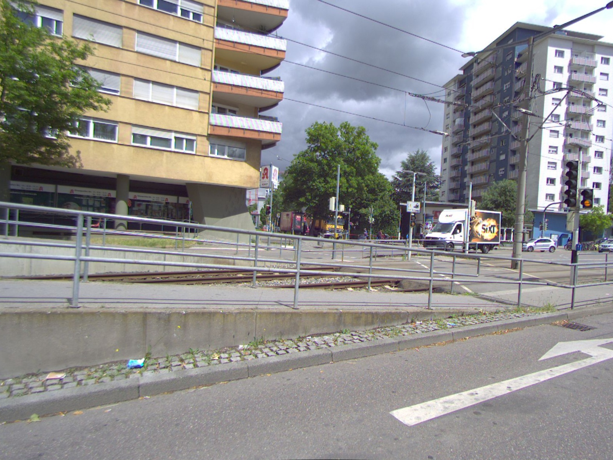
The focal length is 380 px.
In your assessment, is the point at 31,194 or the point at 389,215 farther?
the point at 389,215

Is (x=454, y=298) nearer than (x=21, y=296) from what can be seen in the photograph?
No

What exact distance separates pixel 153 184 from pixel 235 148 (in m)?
6.55

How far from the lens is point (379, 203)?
63.5 m

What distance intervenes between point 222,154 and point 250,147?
6.72 ft

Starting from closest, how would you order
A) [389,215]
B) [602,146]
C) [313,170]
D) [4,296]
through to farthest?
[4,296], [313,170], [389,215], [602,146]

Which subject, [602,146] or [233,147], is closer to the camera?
[233,147]

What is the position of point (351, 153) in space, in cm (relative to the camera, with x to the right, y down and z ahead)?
(402, -656, 3337)

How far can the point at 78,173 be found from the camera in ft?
85.7

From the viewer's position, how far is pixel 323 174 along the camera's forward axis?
112ft

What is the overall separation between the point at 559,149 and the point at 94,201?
2867 inches

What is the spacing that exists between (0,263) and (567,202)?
16478 millimetres

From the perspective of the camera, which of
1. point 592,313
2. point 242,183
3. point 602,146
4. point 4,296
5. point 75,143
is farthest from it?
point 602,146

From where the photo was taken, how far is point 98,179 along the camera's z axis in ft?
87.5

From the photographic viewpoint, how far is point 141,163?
2419cm

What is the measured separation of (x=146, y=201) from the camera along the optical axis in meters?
28.5

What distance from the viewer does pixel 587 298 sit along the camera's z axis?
26.7ft

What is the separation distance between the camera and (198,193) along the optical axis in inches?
1060

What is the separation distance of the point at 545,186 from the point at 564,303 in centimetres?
6980

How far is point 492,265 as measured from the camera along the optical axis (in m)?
15.0

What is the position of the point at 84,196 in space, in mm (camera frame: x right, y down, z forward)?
(-14857, -2123, 26292)

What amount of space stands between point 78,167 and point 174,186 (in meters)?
6.37

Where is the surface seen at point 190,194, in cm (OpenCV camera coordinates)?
(-811, -242, 2713)
